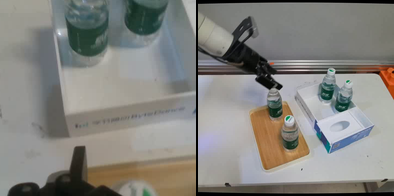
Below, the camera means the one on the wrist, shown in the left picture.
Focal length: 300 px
Input: Is pixel (153, 114) in front of the white-and-green cap at (136, 190), as seen from the camera?
Output: no
Input: dist the white-and-green cap at (136, 190) to pixel (102, 37) in millimetres? Tell me briefly.
Output: About 259 millimeters.
Input: Does pixel (131, 22) lie beyond 1000 millimeters of the camera?
Output: no
